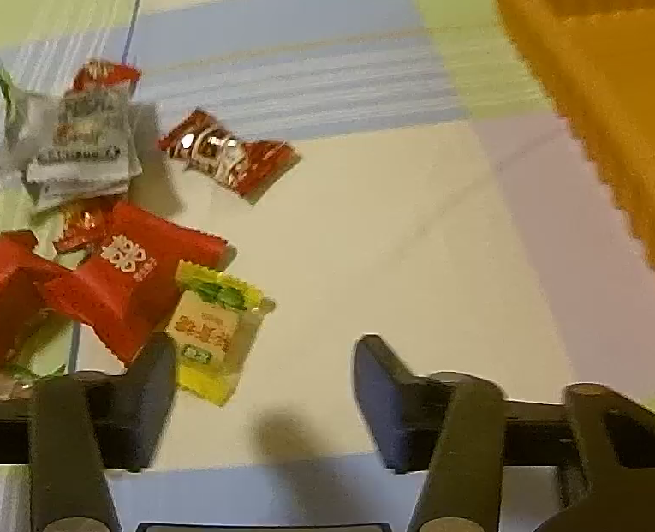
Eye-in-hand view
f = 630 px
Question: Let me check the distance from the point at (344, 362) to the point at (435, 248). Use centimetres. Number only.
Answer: 5.7

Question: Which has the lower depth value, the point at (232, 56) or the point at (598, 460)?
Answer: point at (598, 460)

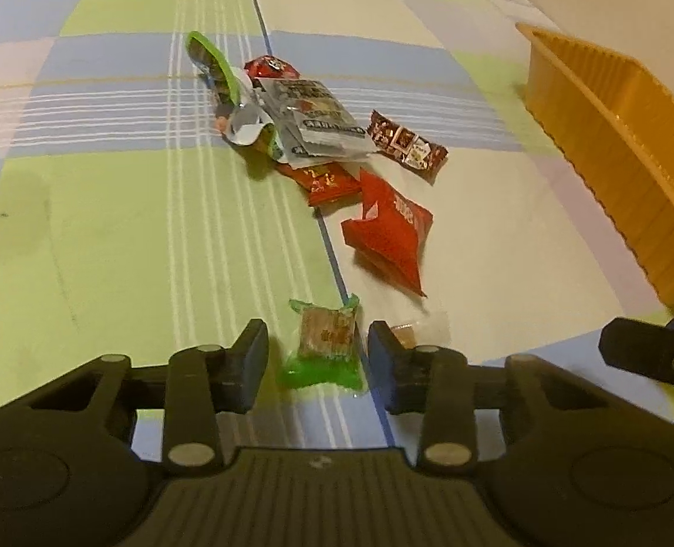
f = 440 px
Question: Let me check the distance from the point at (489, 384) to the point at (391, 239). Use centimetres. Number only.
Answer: 9.9

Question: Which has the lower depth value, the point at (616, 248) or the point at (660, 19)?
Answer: point at (616, 248)

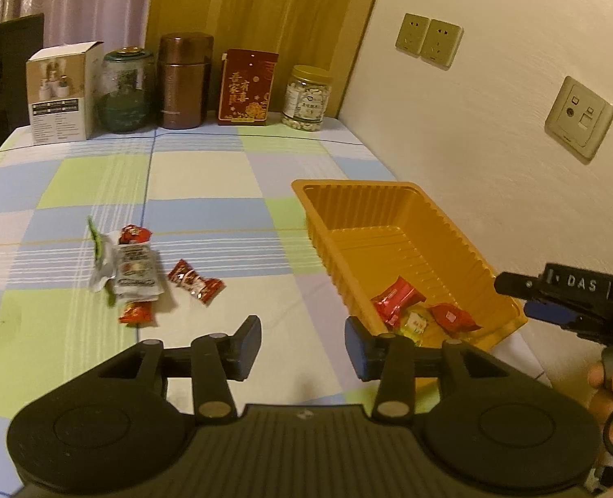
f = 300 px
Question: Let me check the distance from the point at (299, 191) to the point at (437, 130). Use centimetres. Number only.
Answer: 31.0

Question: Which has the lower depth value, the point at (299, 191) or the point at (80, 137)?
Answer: point at (299, 191)

